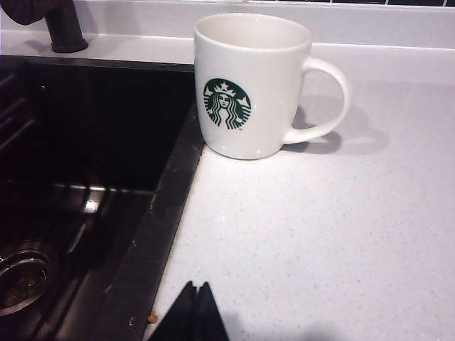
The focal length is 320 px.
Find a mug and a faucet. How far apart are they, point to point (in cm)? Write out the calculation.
Mug: pixel (253, 60), depth ≈ 20.9 cm
Faucet: pixel (59, 12), depth ≈ 43.1 cm
Offset across the image ≈ 28.0 cm
Depth offset = 43.1 - 20.9 = 22.2 cm
Distance = √(offset across the image² + depth offset²) = √(28.0² + 22.2²) = 35.7 cm
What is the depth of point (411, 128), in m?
0.307
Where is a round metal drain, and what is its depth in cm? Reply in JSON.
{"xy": [29, 266], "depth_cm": 44.0}
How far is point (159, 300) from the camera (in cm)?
17.4
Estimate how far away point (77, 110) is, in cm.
44.0
